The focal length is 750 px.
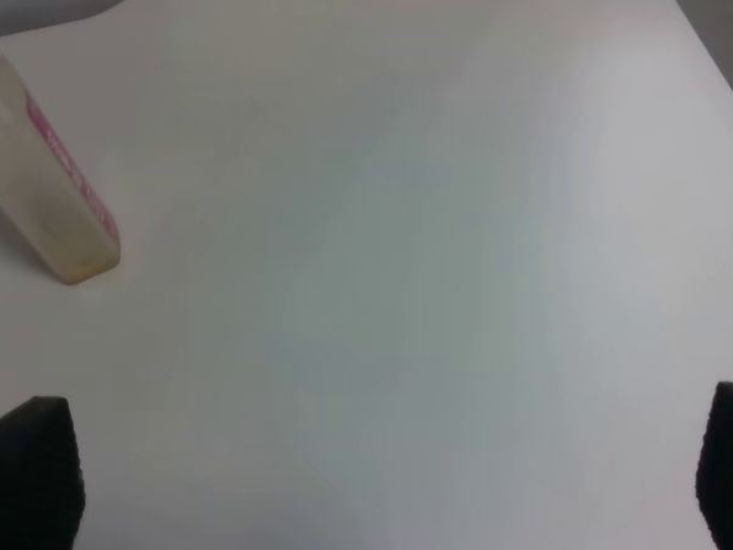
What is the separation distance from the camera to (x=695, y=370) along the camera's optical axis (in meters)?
0.36

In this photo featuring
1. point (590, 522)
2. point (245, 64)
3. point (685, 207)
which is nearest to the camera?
point (590, 522)

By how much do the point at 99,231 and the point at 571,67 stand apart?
323 mm

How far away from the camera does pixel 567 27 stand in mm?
536

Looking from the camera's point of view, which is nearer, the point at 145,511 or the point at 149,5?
the point at 145,511

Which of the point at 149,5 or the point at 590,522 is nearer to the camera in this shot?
the point at 590,522

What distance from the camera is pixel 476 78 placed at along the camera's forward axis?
1.684 feet

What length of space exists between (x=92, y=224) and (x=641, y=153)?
321 mm

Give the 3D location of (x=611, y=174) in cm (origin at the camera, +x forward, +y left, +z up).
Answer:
(44.6, -14.6, 6.0)

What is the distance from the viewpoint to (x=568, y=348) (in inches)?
14.80

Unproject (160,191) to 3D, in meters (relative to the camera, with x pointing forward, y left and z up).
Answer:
(0.477, 0.130, 0.053)

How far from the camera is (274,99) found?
1.711 ft

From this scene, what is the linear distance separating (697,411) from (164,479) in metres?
0.25

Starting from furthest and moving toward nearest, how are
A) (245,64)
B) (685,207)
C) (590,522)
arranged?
(245,64), (685,207), (590,522)

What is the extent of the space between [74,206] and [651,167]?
0.33 meters

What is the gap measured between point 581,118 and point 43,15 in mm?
441

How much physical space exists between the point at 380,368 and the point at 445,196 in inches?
4.87

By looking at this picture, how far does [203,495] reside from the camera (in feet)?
1.14

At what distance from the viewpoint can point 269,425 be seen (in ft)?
1.21

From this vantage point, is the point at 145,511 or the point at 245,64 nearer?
the point at 145,511

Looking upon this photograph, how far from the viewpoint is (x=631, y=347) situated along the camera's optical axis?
0.37 m

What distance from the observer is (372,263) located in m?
0.42

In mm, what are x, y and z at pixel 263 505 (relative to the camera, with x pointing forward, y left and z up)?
(342, 47, -104)
